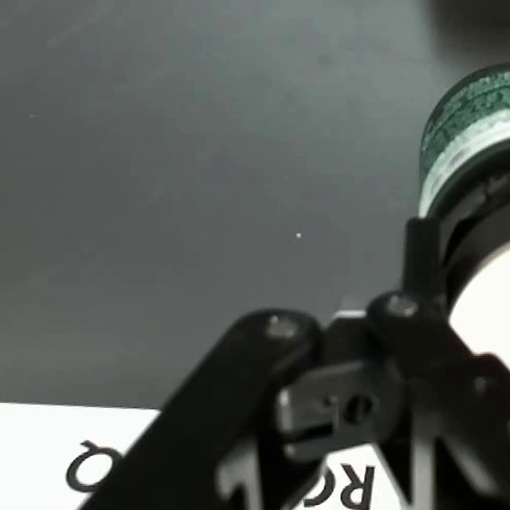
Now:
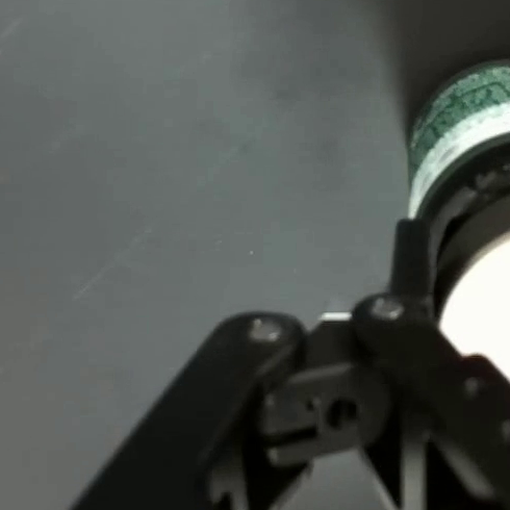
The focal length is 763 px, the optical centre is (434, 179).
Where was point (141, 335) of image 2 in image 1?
[200, 233]
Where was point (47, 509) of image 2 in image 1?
[118, 356]
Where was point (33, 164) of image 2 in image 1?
[128, 97]
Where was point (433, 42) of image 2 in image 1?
[446, 30]
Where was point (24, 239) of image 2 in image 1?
[116, 153]
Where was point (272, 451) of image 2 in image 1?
on the gripper
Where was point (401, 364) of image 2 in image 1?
on the gripper
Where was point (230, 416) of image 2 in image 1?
on the gripper
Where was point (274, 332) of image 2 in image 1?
on the gripper
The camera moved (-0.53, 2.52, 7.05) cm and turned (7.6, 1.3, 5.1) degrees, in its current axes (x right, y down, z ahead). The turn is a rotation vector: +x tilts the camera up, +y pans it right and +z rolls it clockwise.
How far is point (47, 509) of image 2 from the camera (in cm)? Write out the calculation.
Same point in image 1: (118, 356)
Lens distortion: small
Without the rotation = (118, 356) rotated by (-7.6, -1.3, -5.1) degrees = (106, 499)
Shift in x = 106 − 47 = 59 px
Pixels from centre = 106 − 434 = -328 px
Depth = (focal length × move right − pixels from centre × move ahead) / shift = (763 × (-0.53) − (-328) × 7.05) / 59 = (-404.39 − (-2312.4)) / 59 = 1908.01 / 59 = 32.3 cm
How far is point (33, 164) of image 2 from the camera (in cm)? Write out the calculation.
Same point in image 1: (128, 97)
Lens distortion: small
Without the rotation = (128, 97) rotated by (-7.6, -1.3, -5.1) degrees = (107, 227)
Shift in x = 107 − 33 = 74 px
Pixels from centre = 107 − 434 = -327 px
Depth = (focal length × move right − pixels from centre × move ahead) / shift = (763 × (-0.53) − (-327) × 7.05) / 74 = (-404.39 − (-2305.35)) / 74 = 1900.96 / 74 = 25.7 cm
